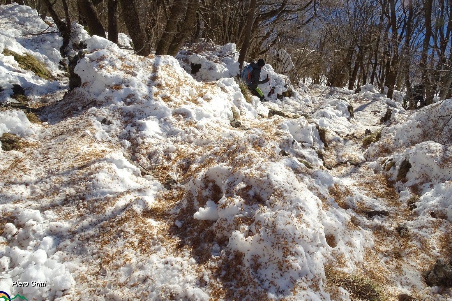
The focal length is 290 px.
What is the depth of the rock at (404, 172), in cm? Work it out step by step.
Endpoints: (406, 159), (398, 180)
Real size: about 33.1 cm
Size in pixels = sqrt((406 - 398)^2 + (180 - 159)^2) = 22 px
Distance from the camera = focal length * real size / size in pixels = 290 * 33.1 / 22 = 436.3 cm
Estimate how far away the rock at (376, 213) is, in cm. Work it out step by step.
Endpoints: (366, 214), (388, 211)
Real size: about 27.0 cm
Size in pixels = sqrt((388 - 366)^2 + (214 - 211)^2) = 22 px
Distance from the camera = focal length * real size / size in pixels = 290 * 27.0 / 22 = 355.9 cm
